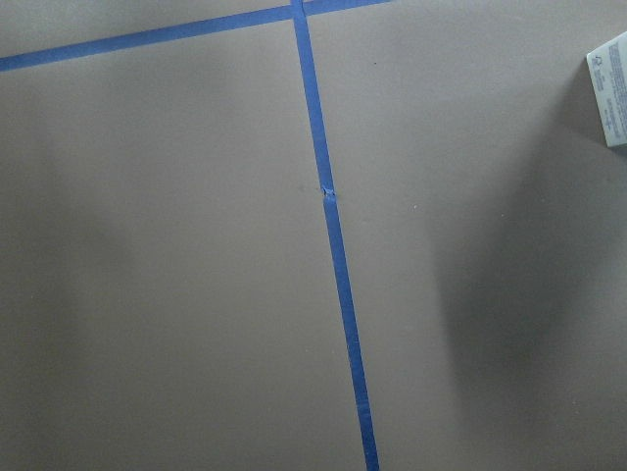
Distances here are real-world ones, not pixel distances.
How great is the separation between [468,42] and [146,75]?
0.235 m

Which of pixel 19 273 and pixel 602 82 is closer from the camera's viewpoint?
pixel 602 82

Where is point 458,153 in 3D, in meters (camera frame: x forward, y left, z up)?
(0.333, -0.105, 0.062)

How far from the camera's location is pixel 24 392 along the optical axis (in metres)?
0.347

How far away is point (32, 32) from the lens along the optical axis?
0.331 metres

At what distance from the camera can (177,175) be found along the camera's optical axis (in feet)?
1.104

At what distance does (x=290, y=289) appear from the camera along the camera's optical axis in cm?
34.1

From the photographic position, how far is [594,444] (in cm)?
34.6

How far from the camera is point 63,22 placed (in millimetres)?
330

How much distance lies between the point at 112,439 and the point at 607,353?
38.2 centimetres

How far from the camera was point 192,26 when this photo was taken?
0.330m

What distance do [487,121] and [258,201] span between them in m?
0.177

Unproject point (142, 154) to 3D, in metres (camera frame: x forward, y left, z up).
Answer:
(0.336, 0.126, 0.062)

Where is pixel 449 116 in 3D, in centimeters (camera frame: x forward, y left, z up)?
(33.2, -9.8, 8.9)

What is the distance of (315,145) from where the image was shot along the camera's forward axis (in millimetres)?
335

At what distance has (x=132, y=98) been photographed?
33.3 cm

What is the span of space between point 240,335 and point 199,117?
0.539 feet

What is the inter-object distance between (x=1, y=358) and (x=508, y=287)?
1.272 feet

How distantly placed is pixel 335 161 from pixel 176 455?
0.834 ft
